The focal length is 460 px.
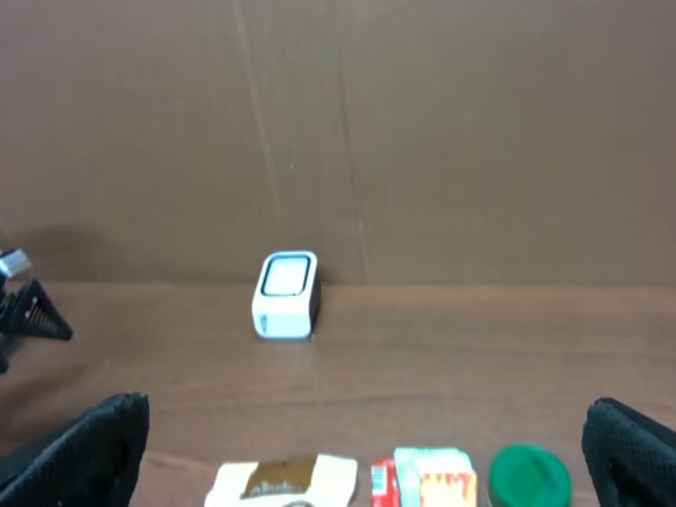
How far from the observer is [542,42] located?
57.1 cm

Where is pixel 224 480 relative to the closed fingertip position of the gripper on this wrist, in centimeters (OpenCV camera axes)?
(-12.7, 21.0, 40.3)

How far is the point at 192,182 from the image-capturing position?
81.4cm

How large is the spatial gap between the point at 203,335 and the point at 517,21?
0.65m

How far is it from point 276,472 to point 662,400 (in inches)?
17.41

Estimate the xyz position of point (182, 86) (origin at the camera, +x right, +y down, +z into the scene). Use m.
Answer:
(-0.243, -0.263, 0.732)

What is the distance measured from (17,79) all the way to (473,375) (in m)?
0.88

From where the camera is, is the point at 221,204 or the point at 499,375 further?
the point at 221,204

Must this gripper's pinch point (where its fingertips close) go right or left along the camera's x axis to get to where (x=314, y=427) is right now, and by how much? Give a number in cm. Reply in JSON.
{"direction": "left", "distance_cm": 3.3}

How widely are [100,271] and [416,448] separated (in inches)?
30.36

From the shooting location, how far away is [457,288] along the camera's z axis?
0.76 metres

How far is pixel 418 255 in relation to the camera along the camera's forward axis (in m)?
0.77

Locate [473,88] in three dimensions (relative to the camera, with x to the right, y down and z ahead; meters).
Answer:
(0.189, -0.229, 0.619)

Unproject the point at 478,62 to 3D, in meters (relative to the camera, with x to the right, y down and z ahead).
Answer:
(0.190, -0.258, 0.603)

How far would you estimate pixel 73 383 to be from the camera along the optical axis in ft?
2.27

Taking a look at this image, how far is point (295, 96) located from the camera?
0.69 metres

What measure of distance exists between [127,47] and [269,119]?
0.808 ft

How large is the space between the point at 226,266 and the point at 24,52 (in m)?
0.48

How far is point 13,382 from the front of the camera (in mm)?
720

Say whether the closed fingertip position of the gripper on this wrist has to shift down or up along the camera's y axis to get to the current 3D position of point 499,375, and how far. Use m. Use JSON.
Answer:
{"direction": "down", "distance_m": 0.122}

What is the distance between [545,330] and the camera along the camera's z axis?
2.072ft

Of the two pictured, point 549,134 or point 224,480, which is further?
point 549,134

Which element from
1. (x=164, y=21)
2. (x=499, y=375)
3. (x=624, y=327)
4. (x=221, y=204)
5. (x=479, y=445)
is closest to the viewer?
(x=479, y=445)

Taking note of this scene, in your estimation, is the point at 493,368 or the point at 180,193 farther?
the point at 180,193

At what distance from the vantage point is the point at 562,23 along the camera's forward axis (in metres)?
0.55

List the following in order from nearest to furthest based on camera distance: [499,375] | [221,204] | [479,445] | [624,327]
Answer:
1. [479,445]
2. [499,375]
3. [624,327]
4. [221,204]

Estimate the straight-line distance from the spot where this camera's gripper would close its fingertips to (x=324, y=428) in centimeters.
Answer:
48.3
